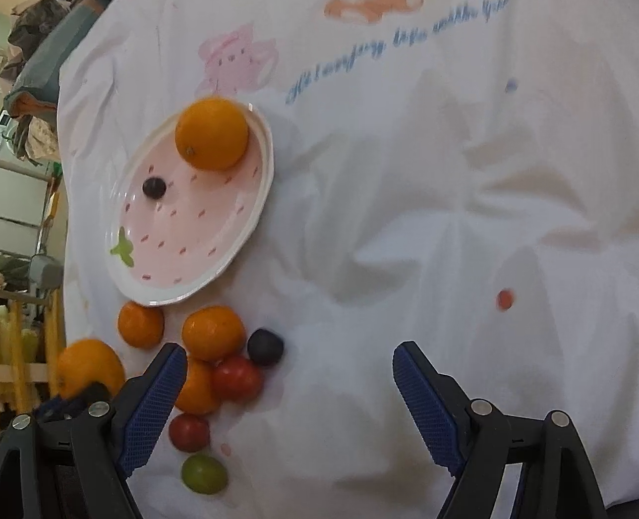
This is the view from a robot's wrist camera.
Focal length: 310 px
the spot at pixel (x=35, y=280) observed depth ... 128.5 cm.
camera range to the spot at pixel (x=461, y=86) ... 16.8 cm.
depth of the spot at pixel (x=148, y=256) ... 25.6 cm.
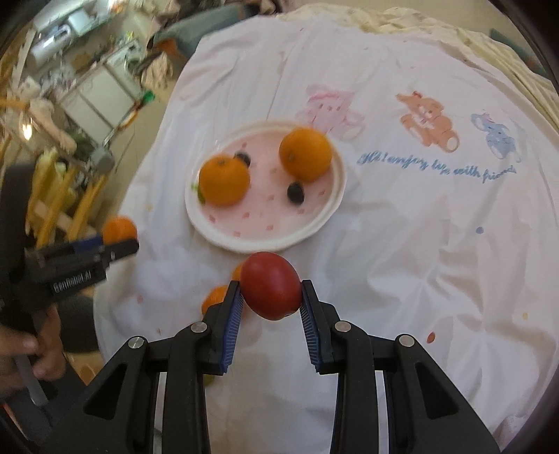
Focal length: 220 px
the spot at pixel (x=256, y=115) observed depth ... 32.1 cm.
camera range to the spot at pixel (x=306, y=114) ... 30.2 cm.
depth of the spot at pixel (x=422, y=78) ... 27.3 cm.
